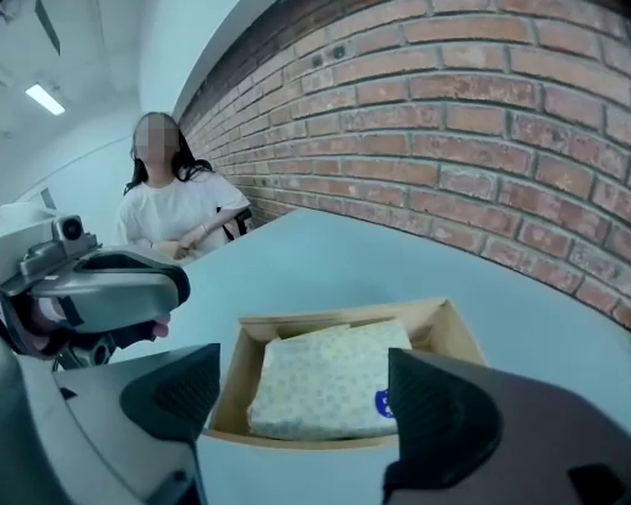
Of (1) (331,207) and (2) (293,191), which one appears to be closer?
(1) (331,207)

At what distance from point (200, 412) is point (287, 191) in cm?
74.5

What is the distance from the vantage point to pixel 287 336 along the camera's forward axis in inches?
7.69

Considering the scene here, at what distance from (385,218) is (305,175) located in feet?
1.018

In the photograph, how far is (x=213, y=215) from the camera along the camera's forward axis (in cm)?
74.0

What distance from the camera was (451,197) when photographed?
1.121 ft

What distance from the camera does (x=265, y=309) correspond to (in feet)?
0.978

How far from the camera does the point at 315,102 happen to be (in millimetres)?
444

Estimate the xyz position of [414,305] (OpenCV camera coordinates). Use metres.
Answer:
(0.101, 0.053, 0.172)

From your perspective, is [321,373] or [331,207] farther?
[331,207]

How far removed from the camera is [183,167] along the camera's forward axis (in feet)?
2.061

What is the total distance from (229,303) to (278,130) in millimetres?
602

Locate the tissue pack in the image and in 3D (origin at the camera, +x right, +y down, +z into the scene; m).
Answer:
[324,380], at (0.009, 0.113, 0.143)

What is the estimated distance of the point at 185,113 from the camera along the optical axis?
1055mm

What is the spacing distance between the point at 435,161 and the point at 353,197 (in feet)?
0.790

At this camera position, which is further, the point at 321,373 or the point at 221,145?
the point at 221,145

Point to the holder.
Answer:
[279,438]

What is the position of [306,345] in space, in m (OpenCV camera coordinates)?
(-0.008, 0.091, 0.170)

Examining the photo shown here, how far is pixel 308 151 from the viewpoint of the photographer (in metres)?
0.553
